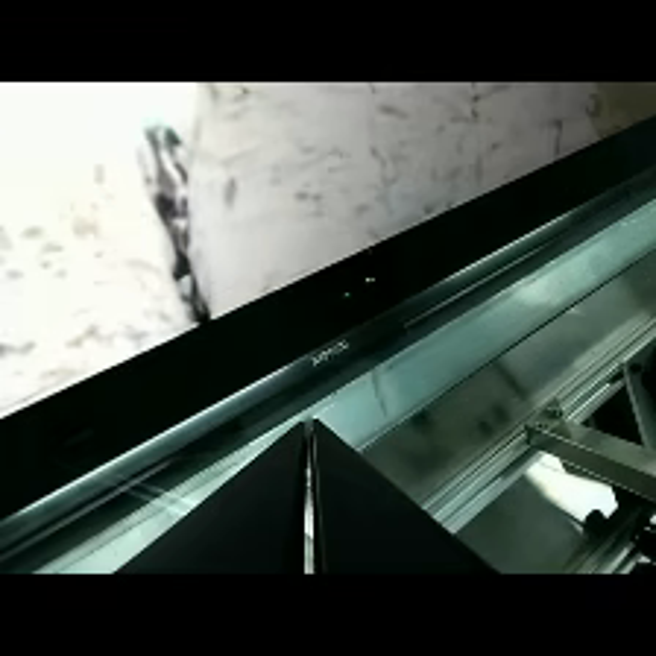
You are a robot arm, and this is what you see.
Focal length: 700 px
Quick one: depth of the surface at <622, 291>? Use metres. 0.580 m
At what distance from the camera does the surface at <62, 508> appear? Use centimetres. 33.7 cm
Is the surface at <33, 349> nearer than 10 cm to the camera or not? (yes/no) No
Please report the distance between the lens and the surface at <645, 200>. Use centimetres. 61.2 cm
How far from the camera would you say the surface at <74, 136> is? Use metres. 0.341 m
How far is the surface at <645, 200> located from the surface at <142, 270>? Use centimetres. 46.3 cm
